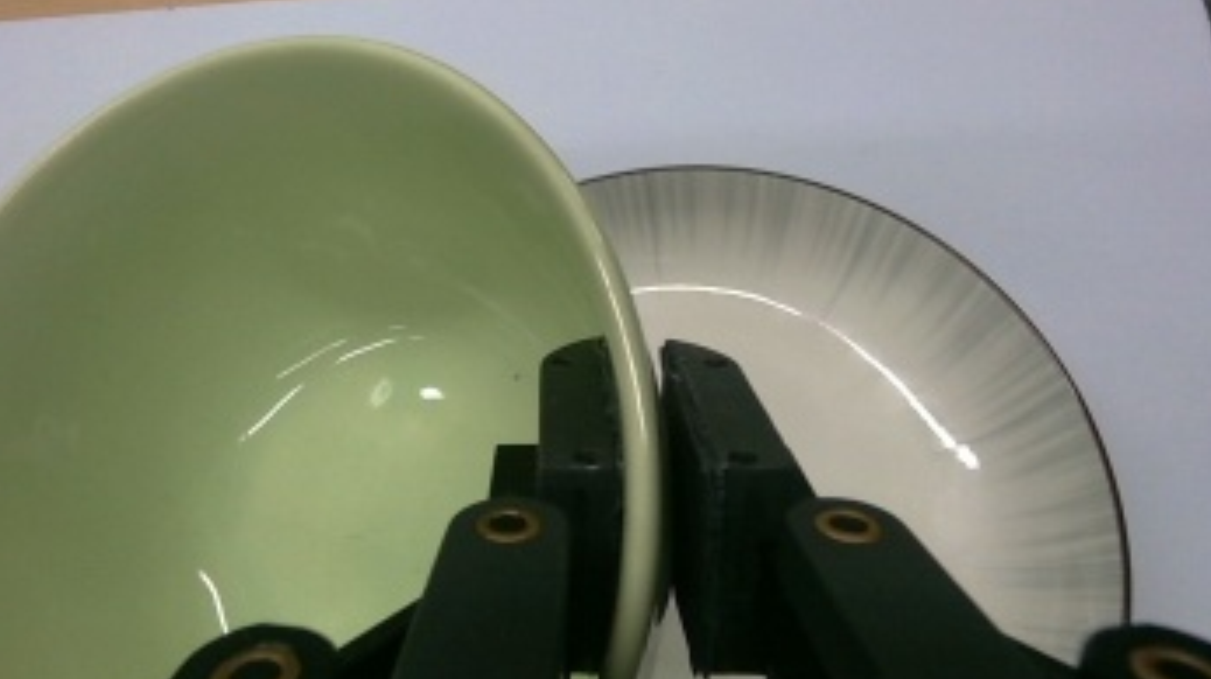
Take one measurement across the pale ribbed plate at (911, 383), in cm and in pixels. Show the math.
Real size: about 13.6 cm
Edge pixels: (658, 170), (1124, 578)
Size in the image = sqrt((1124 - 658)^2 + (578 - 170)^2) = 619 px
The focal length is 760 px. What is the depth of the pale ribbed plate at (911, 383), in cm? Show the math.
Distance = focal length * real size / size in the image = 760 * 13.6 / 619 = 16.7 cm
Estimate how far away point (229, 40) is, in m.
0.326
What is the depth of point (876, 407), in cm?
18.4
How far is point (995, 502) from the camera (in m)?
0.166
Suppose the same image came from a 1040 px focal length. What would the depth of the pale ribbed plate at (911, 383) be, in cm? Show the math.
Distance = focal length * real size / size in the image = 1040 * 13.6 / 619 = 22.8 cm
